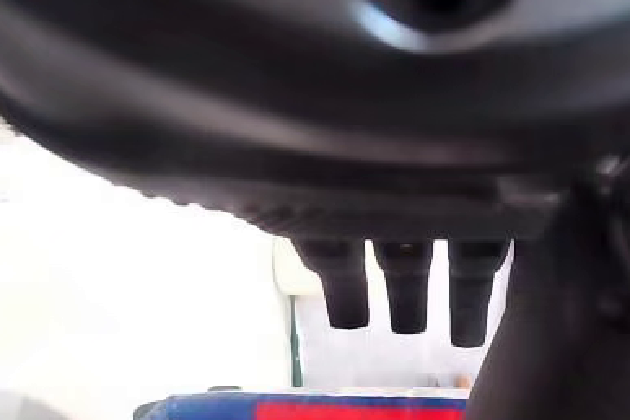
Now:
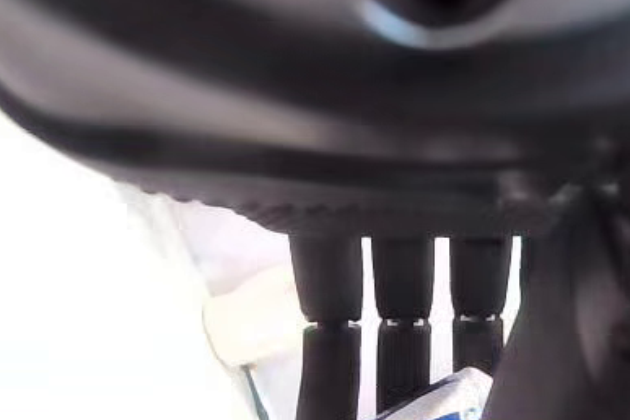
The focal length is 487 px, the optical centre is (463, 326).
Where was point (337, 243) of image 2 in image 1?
on the gripper
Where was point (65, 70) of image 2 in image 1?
on the gripper
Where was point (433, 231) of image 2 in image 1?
on the gripper
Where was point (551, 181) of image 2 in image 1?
on the gripper
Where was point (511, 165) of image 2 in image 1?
on the gripper
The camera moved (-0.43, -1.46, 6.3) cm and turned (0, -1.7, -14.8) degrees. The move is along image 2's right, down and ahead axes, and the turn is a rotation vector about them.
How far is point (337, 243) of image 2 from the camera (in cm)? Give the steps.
Match in image 1: it moves with the camera, so can't triangulate
Depth ~ 5.5 cm
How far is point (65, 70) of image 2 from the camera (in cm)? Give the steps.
Match in image 1: it moves with the camera, so can't triangulate
Depth ~ 4.3 cm
